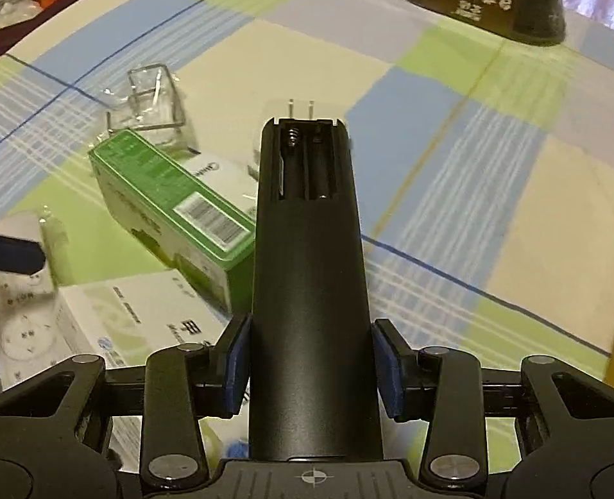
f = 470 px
What depth does the camera see the green carton at 170,212 at?
A) 22.5 cm B) 12.8 cm
A
Tell me: the table at 443,103 or the black remote at 308,283, which is nearer the camera?
A) the black remote B) the table
A
Is it the bagged white remote at 23,334 or the point at 115,104 that's closer to the camera?
A) the bagged white remote at 23,334 B) the point at 115,104
A
How far is the point at 362,85 from where the picture was taken?
A) 36.8 cm B) 104.0 cm C) 52.0 cm D) 73.5 cm
A
How far from the camera would you say the point at 435,73 is?
A) 38.3 cm B) 138.5 cm C) 72.8 cm
A
Tell me how much more distant the point at 487,54 is than the point at 188,379.
A) 99.6 cm B) 175.8 cm C) 56.4 cm D) 31.9 cm
D
Estimate how far from the lens the point at 464,115 is.
A) 15.1 cm B) 35.5 cm C) 23.1 cm
B
